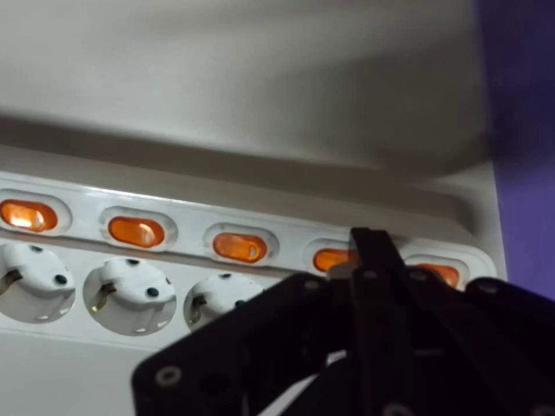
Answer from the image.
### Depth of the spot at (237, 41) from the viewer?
7.1 inches

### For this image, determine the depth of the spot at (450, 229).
7.6 inches

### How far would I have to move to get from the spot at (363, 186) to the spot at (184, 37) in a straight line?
4.1 inches

